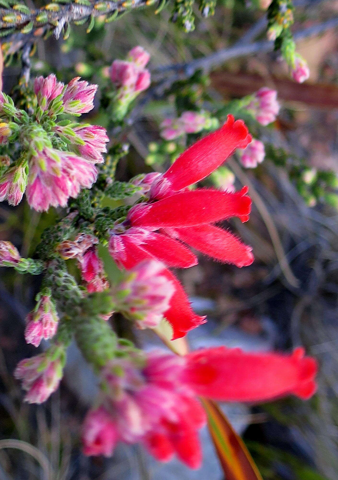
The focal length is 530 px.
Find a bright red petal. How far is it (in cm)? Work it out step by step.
Position in the image: (250, 375)
Opposite edges: (186, 373), (314, 376)
Apparent size = sqrt((314 - 186)^2 + (376 - 373)^2) = 128 px
Real size ≈ 1.9 cm
Distance = focal length * real size / apparent size = 530 * 1.9 / 128 = 7.9 cm
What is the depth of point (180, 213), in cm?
10.6
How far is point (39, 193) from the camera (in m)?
0.093
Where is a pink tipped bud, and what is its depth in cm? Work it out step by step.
Position in the image: (144, 294)
Opposite edges: (138, 326), (151, 260)
Apparent size = sqrt((151 - 138)^2 + (326 - 260)^2) = 67 px
Real size ≈ 1.1 cm
Distance = focal length * real size / apparent size = 530 * 1.1 / 67 = 8.7 cm
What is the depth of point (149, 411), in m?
0.074
